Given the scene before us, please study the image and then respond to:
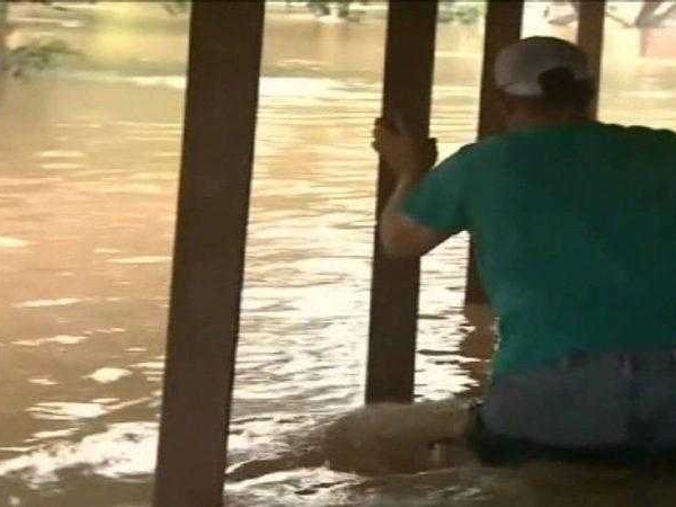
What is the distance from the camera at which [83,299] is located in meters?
8.91

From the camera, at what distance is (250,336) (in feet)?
26.9

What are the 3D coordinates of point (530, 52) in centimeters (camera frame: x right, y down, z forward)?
(34, -36, 492)

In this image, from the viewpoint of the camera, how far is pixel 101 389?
7053 mm

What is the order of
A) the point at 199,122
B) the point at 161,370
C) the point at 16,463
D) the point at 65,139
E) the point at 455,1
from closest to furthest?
1. the point at 199,122
2. the point at 16,463
3. the point at 161,370
4. the point at 65,139
5. the point at 455,1

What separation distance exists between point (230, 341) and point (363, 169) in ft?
33.4

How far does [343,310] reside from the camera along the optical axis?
8914 millimetres

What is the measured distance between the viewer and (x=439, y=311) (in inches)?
350

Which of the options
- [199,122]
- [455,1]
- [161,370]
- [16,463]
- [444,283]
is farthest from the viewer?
[455,1]

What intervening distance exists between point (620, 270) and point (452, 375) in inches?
108

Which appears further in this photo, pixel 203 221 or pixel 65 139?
pixel 65 139

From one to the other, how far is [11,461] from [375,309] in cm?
112

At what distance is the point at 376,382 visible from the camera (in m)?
6.76

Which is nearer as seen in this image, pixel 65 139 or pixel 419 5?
pixel 419 5

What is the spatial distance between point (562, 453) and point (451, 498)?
284mm

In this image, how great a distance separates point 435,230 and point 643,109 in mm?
15317

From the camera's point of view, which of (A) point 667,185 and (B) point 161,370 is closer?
(A) point 667,185

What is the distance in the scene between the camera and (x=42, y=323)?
325 inches

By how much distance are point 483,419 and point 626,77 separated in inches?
777

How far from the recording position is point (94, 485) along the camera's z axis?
5.66 m

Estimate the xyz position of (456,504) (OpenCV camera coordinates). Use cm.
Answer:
(22, 46, 514)

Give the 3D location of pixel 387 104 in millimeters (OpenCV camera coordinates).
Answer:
(114, -346, 6461)

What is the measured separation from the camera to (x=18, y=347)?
7.73m
